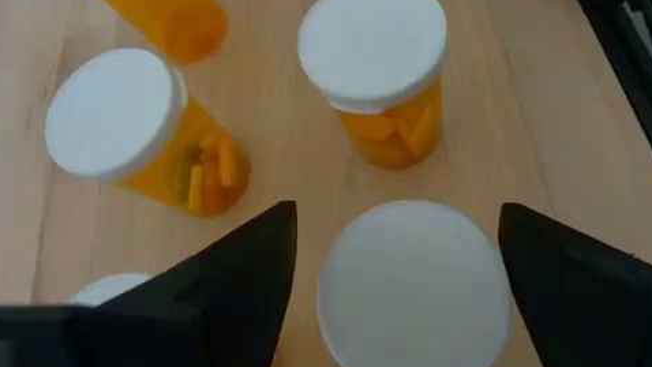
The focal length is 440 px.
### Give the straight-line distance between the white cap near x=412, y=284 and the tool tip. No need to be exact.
Approximately 2cm

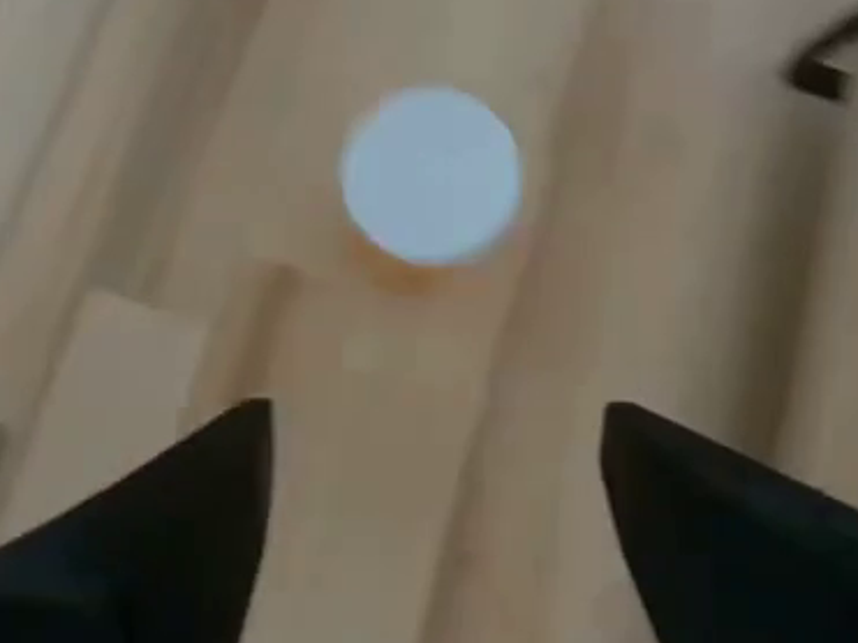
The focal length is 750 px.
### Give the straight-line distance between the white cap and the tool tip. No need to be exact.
Approximately 9cm

